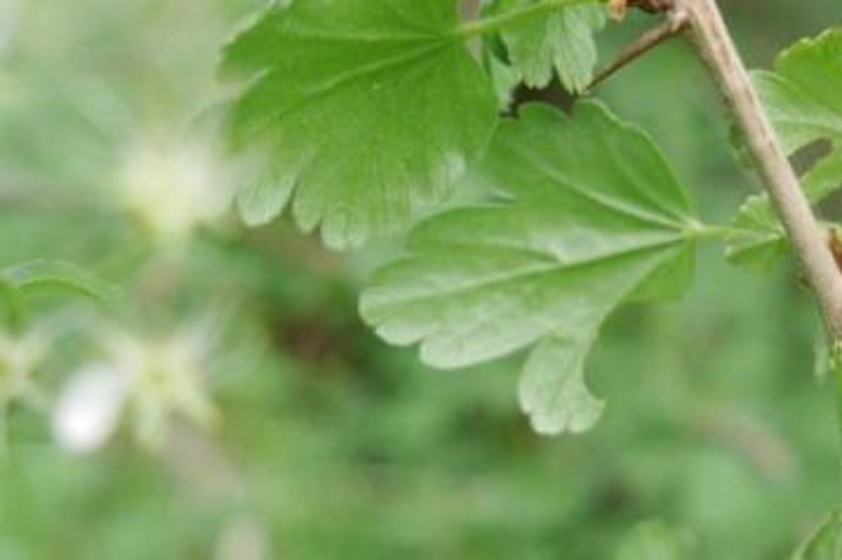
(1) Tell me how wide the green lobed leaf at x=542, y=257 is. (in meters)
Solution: 0.027 m.
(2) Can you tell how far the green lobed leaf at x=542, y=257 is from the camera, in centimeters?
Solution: 22.6 cm.
